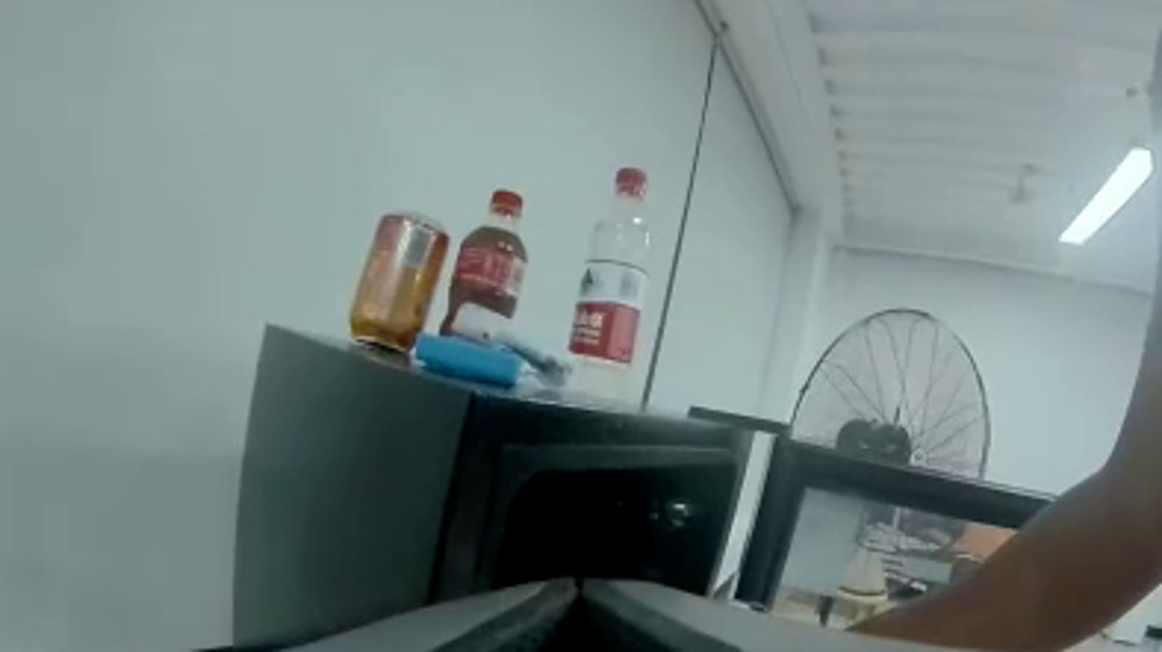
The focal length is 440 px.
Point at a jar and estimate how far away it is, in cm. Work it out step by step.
Location: (402, 284)
Opposite edges: (364, 271), (435, 293)
Size in the image = √((435 - 364)² + (293 - 271)²) = 74 px
True size ≈ 6.2 cm
Depth = focal length × true size / size in the image = 440 × 6.2 / 74 = 36.9 cm
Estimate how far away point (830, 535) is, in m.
0.411
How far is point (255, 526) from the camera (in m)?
0.330
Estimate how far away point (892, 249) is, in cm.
321.3
